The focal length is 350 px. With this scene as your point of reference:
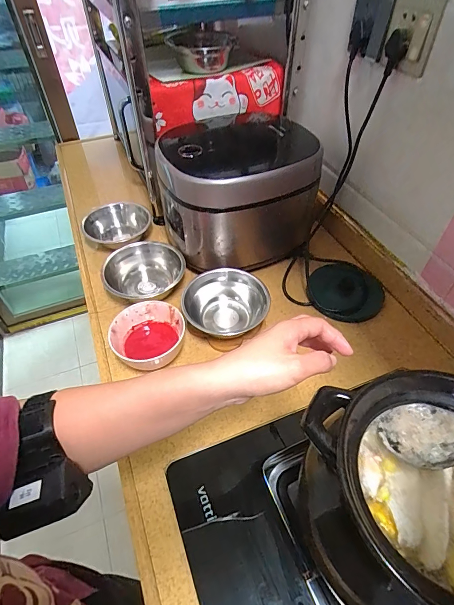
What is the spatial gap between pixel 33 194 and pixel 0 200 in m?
0.163

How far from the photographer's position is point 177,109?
75.2 cm

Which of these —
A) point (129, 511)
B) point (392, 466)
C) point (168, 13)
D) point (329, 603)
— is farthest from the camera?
point (168, 13)

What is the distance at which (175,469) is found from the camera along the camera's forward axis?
0.617 metres

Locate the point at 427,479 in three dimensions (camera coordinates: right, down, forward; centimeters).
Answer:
(16.7, 14.8, 29.4)

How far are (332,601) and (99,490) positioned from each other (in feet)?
3.320

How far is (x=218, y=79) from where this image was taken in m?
0.749

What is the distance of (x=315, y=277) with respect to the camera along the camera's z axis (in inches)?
27.95

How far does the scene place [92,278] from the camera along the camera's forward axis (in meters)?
0.731

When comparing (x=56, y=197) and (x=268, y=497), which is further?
(x=56, y=197)

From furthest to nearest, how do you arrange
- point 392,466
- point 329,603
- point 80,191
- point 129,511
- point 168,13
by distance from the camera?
point 80,191, point 168,13, point 129,511, point 329,603, point 392,466

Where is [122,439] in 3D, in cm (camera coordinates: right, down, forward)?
(-8.3, 10.9, 28.0)

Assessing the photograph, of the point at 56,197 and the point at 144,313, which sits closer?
the point at 144,313

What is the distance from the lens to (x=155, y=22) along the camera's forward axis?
63.6 centimetres

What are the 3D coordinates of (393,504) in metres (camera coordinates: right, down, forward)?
(0.132, 0.160, 0.280)

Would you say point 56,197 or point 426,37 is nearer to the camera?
point 426,37

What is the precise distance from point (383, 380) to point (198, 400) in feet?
0.568

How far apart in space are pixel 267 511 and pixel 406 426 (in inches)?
15.88

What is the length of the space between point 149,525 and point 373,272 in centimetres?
59.0

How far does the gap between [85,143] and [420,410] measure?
130.5cm

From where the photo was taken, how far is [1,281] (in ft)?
5.249

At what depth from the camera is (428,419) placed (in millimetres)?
324

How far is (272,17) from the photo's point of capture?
708 mm
